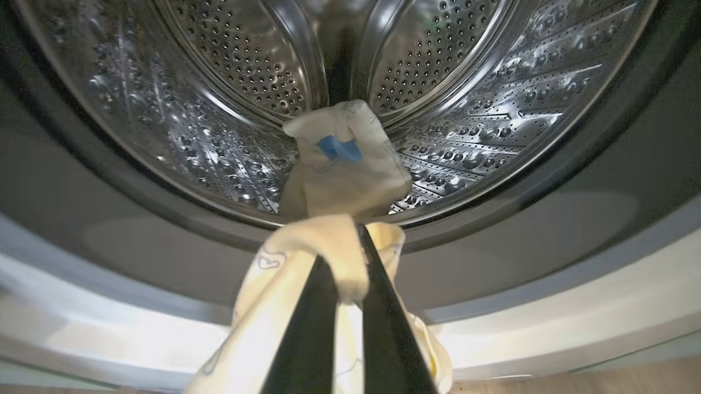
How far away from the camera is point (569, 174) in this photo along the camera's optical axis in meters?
0.132

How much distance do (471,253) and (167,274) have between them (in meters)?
0.196

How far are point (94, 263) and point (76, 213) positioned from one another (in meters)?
0.029

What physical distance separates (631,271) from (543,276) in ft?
0.142

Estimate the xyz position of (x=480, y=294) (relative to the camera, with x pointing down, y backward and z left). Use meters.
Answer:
(0.061, -0.156, -0.078)

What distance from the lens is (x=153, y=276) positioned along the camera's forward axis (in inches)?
6.29

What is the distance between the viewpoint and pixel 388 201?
25.8 cm

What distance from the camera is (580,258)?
12.1 cm

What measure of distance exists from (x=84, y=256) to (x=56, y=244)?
0.046 ft

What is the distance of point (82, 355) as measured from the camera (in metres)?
0.184

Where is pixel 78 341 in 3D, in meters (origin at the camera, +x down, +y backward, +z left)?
(0.107, -0.180, 0.193)

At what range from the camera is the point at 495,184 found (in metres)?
0.181

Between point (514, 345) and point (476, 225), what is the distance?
0.107m

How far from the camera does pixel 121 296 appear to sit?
0.478ft

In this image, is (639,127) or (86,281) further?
(86,281)

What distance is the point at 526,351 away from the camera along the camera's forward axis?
0.652 feet

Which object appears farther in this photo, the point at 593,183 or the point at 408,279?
the point at 408,279

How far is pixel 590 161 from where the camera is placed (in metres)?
0.121

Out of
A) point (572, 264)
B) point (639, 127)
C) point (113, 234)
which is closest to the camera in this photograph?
point (639, 127)

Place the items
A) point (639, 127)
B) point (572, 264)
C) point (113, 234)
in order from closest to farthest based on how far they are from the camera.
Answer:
point (639, 127) < point (572, 264) < point (113, 234)

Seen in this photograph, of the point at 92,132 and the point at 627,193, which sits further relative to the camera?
the point at 92,132

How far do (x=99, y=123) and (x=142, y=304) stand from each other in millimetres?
127

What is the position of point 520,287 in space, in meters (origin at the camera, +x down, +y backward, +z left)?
(0.052, -0.142, -0.093)
